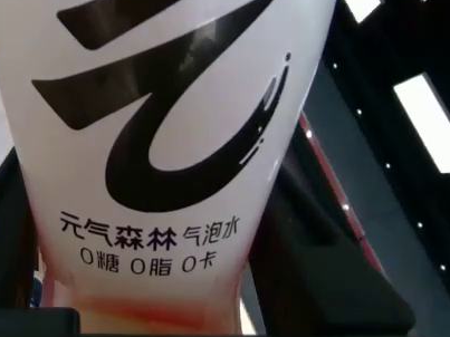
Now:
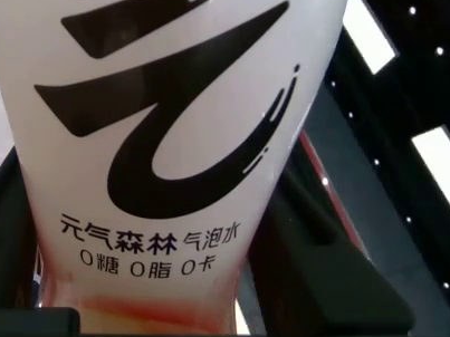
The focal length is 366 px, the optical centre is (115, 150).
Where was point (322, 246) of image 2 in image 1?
on the gripper
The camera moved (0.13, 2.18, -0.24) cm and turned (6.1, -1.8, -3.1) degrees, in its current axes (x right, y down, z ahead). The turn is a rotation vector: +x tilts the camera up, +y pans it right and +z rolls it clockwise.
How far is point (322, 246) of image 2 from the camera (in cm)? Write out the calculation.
Match in image 1: it moves with the camera, so can't triangulate
Depth by eye: about 7.9 cm
